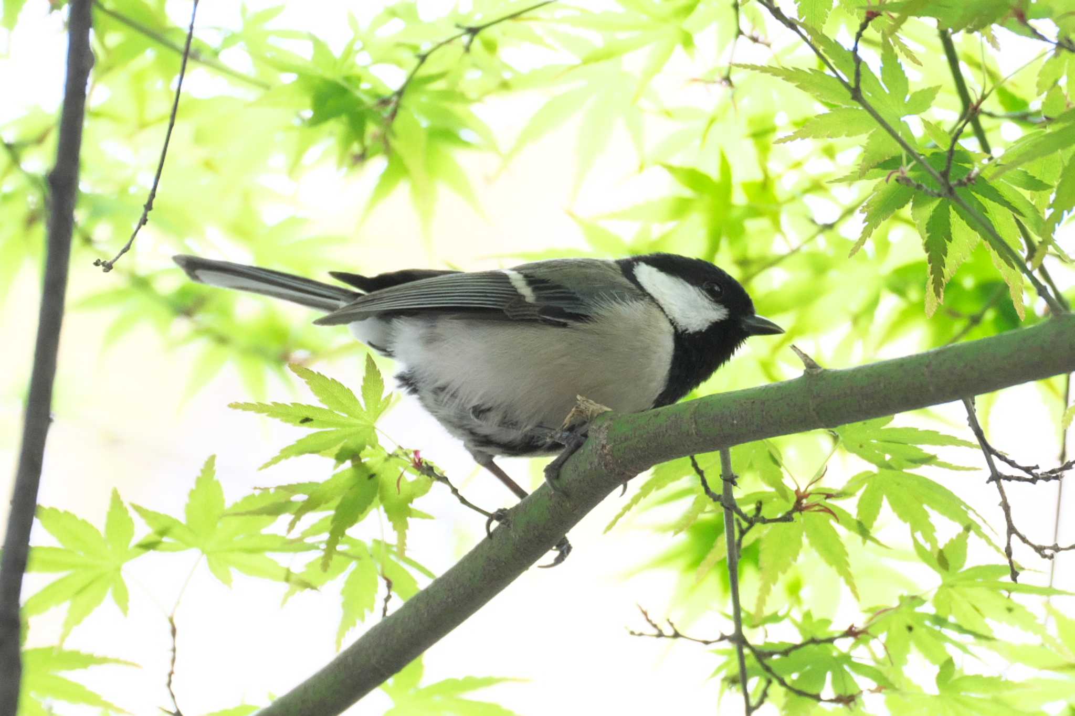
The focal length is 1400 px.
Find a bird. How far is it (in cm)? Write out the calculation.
Location: (530, 339)
Edges: (173, 258), (779, 331)
Apparent size = √((779 - 173)² + (331 - 258)²) = 610 px
Physical size ≈ 13.5 cm
Depth = focal length × physical size / apparent size = 1400 × 13.5 / 610 = 31.0 cm
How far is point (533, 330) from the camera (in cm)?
30.3
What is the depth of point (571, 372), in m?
0.294
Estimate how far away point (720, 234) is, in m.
0.317
